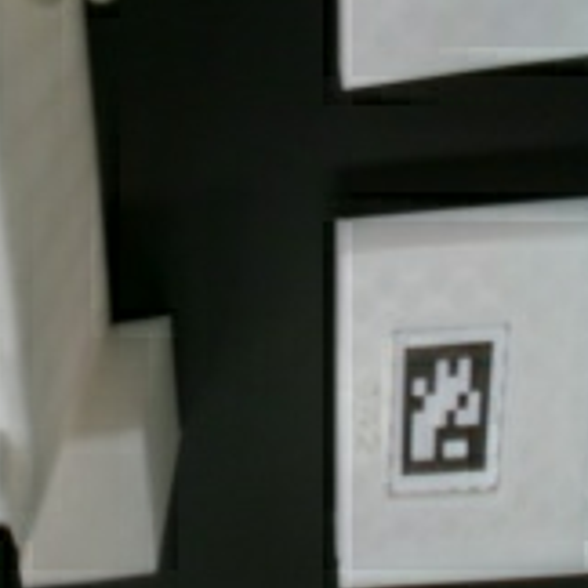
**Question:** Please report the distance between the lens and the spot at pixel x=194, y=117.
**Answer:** 131 mm

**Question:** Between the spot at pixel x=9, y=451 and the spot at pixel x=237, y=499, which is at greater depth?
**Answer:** the spot at pixel x=237, y=499

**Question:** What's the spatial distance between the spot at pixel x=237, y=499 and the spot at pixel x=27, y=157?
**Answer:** 79 mm

